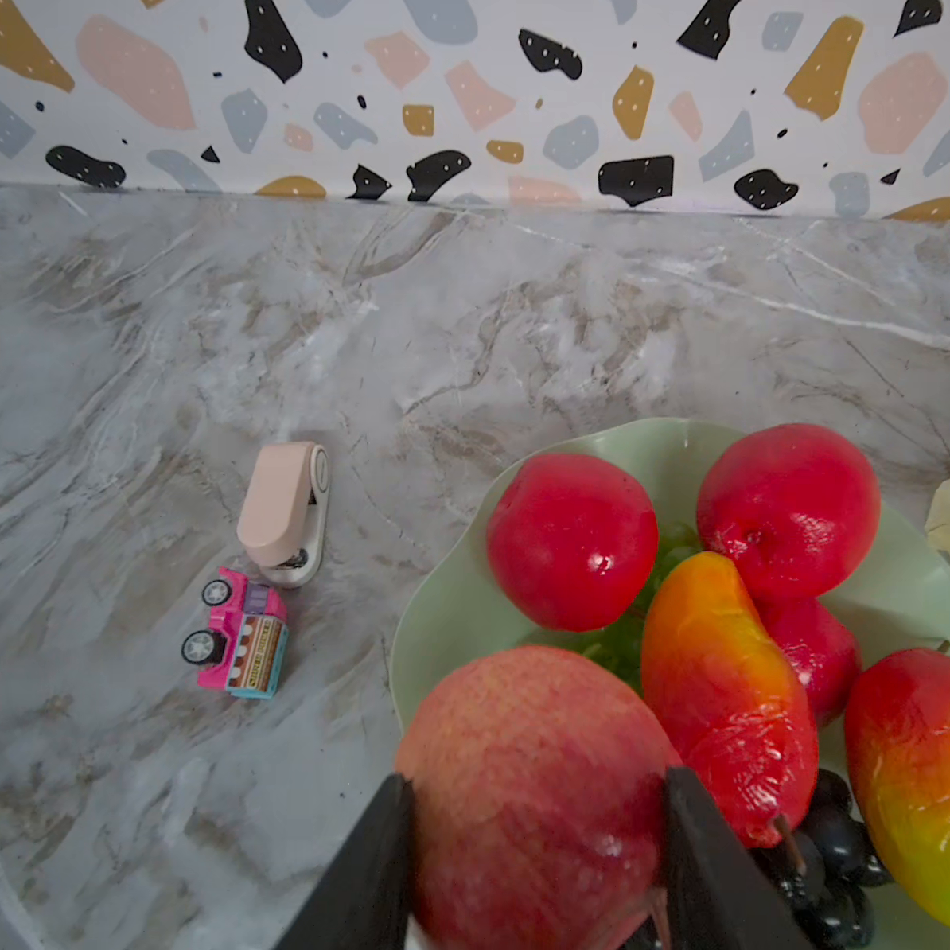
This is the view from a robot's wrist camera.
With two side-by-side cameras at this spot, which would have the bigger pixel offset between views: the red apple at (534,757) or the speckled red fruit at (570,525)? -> The red apple
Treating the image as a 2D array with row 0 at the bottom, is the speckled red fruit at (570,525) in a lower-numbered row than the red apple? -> No
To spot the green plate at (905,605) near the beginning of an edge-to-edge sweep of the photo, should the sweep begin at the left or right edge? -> Right
